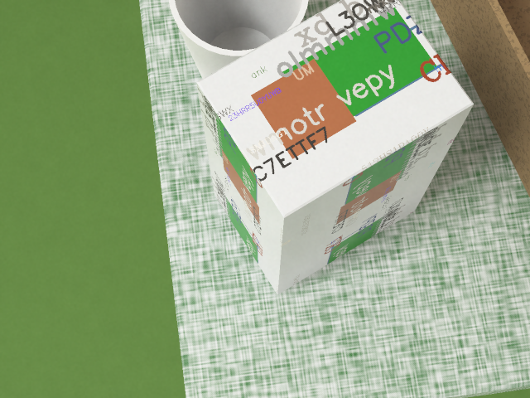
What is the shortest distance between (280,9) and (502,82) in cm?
12.6

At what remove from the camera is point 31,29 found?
160.7 cm

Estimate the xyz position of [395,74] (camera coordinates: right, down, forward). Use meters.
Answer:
(0.053, -0.050, 0.408)

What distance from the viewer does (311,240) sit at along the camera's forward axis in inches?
18.32

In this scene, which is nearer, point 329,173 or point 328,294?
point 329,173

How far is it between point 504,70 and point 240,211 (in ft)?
0.52

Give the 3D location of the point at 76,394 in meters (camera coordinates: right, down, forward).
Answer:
(-0.271, 0.281, 1.450)

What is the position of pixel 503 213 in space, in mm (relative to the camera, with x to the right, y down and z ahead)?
(134, 8, 564)

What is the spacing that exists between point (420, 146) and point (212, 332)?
0.599ft

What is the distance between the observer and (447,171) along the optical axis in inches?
22.46

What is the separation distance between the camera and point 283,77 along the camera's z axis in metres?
0.41

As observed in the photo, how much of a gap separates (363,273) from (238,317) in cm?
7.2

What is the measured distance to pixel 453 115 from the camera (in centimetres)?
40.4

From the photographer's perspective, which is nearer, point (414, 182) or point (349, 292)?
point (414, 182)

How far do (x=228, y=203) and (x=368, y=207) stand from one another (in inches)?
3.45

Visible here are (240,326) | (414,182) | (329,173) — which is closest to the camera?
(329,173)

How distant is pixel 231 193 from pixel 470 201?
0.15m

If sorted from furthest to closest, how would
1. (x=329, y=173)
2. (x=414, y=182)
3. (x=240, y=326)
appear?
1. (x=240, y=326)
2. (x=414, y=182)
3. (x=329, y=173)

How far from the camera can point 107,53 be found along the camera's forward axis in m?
1.60

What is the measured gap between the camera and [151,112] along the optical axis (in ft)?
5.15

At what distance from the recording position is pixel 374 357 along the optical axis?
0.54m

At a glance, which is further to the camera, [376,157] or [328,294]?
[328,294]

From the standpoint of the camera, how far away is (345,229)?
491 millimetres
